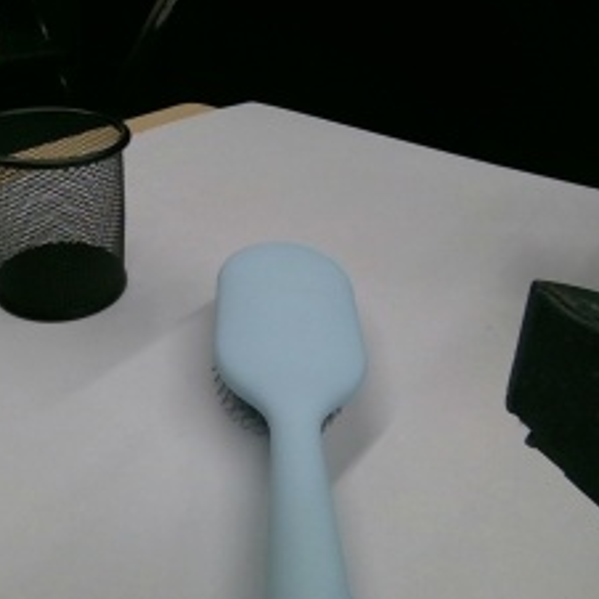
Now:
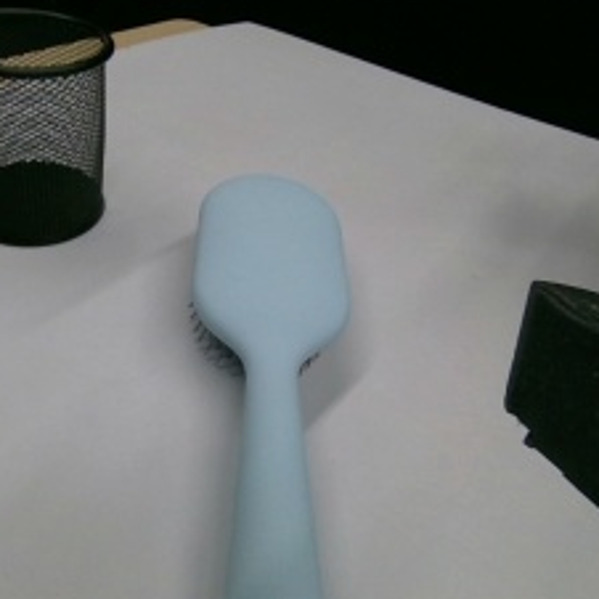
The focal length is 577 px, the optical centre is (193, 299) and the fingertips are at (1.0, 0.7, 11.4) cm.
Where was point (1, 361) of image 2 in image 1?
[33, 431]
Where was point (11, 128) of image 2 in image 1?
[39, 213]
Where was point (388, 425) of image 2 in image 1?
[413, 476]
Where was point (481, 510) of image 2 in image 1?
[511, 555]
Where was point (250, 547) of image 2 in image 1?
out of view
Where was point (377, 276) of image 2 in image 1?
[393, 333]
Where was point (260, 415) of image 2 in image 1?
[285, 470]
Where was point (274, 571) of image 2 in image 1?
out of view
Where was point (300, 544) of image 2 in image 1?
[333, 597]
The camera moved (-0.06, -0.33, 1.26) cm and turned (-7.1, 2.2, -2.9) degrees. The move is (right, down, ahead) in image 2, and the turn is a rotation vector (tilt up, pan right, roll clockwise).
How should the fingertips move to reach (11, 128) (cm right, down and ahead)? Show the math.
Match in image 1: (39, 213)
Lens distortion: small
Without the rotation = (39, 213) rotated by (7.1, -2.2, 2.9) degrees = (17, 128)
Disparity in x = 17 - 11 = 6 px, too small to triangulate
Depth: about 27.0 cm
Right of the camera = (x - centre x) * depth / focal length = (11 - 193) * 27.0 / 577 = -8.5 cm
Down from the camera = (y - centre y) * depth / focal length = (128 - 299) * 27.0 / 577 = -8.0 cm
From the fingertips = (right, down, depth) - fingertips = (-8.5, -8.0, 27.0) - (1.0, 0.7, 11.4) = (-9.5, -8.7, 15.6) cm
Is that point where the fingertips would close? no
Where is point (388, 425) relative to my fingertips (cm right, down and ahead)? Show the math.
Match in image 1: (413, 476)
Lens distortion: small, but there's too little parallax to triangulate reliably
Depth: about 25.0 cm
Right of the camera = (x - centre x) * depth / focal length = (388 - 193) * 25.0 / 577 = 8.4 cm
Down from the camera = (y - centre y) * depth / focal length = (425 - 299) * 25.0 / 577 = 5.5 cm
From the fingertips = (right, down, depth) - fingertips = (8.4, 5.5, 25.0) - (1.0, 0.7, 11.4) = (7.4, 4.8, 13.6) cm
Is that point where the fingertips would close? no
